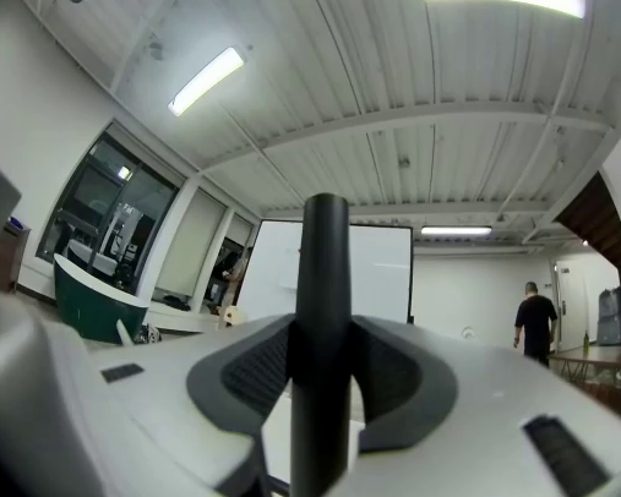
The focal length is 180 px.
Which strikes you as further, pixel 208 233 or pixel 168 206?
pixel 208 233

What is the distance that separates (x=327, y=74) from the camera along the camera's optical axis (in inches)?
48.53

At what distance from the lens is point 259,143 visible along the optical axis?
226.6 centimetres

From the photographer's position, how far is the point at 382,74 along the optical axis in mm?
1100

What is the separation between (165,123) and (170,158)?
62.0cm

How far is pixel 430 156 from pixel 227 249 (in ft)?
14.386

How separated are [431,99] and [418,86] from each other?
0.646 ft

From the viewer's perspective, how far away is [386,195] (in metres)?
2.788

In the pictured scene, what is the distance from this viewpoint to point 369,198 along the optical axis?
3.005m

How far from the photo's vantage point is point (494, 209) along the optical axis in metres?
2.065

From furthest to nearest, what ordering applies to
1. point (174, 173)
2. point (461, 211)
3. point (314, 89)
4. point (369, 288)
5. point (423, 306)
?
point (423, 306) > point (174, 173) > point (461, 211) > point (314, 89) > point (369, 288)

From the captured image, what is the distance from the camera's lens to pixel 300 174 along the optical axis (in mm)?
2809

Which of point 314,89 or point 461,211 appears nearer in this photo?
point 314,89

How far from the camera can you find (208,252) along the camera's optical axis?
3538 millimetres

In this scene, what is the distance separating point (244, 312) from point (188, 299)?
281.3 centimetres

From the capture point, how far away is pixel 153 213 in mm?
2784

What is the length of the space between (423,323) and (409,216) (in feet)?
7.713

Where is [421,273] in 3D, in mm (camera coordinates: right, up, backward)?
(2486, -622, -3752)

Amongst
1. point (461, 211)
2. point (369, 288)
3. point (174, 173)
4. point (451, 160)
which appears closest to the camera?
point (369, 288)

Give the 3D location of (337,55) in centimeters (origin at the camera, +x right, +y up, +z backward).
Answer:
(19.9, 160.9, -104.5)

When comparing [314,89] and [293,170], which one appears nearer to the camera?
[314,89]

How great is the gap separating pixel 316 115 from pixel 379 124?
0.712m

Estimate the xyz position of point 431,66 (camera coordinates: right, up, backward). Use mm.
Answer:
(992, 1477, -889)
